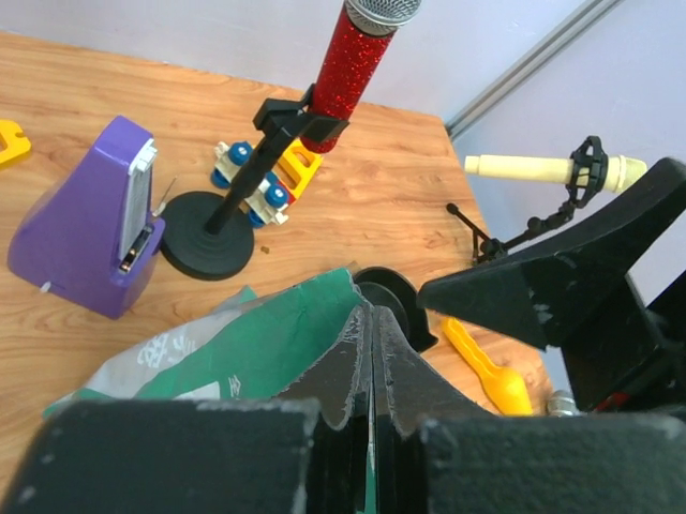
d(the surface at (30,77), the surface at (232,132)):
220 millimeters
the surface at (0,320) camera distance:
413 millimeters
distance camera to the surface at (16,99):
500 millimeters
depth to the surface at (422,185):
818 millimeters
the surface at (232,132) z-depth:
634 millimeters
